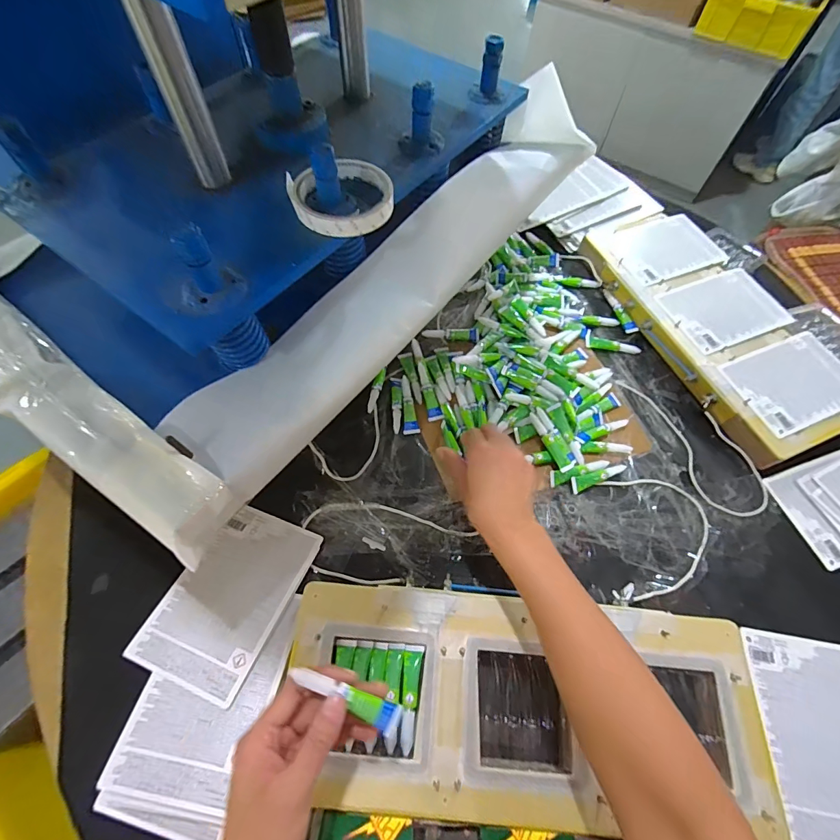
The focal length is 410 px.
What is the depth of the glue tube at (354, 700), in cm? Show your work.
Edge pixels: (291, 668), (396, 731)
True size: about 8.5 cm
Size in the image = sqrt((396 - 291)^2 + (731 - 668)^2) = 122 px
Distance = focal length * true size / size in the image = 410 * 8.5 / 122 = 28.6 cm
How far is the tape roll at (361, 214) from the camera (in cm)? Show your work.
Edge pixels: (286, 194), (393, 194)
True size: about 9.7 cm
Size in the image = 393 - 286 = 107 px
Distance = focal length * true size / size in the image = 410 * 9.7 / 107 = 37.2 cm
